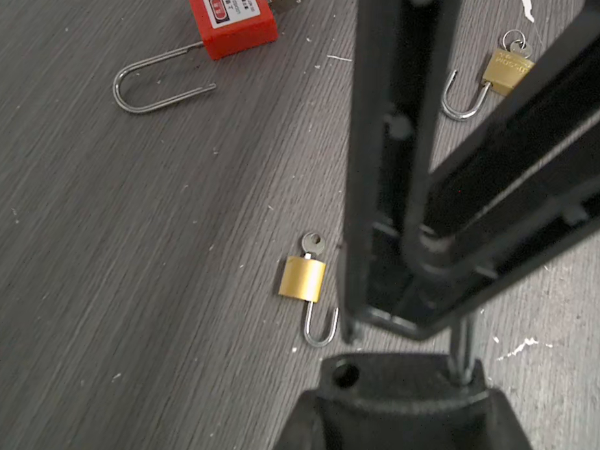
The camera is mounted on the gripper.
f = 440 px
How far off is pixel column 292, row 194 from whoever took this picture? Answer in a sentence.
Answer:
Pixel column 292, row 194 appears at a camera distance of 0.262 m.
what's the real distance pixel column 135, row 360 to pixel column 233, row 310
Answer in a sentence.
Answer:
A straight line from pixel column 135, row 360 to pixel column 233, row 310 would be 0.049 m long.
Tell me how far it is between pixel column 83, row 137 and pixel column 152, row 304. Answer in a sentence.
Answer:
A straight line from pixel column 83, row 137 to pixel column 152, row 304 would be 0.105 m long.
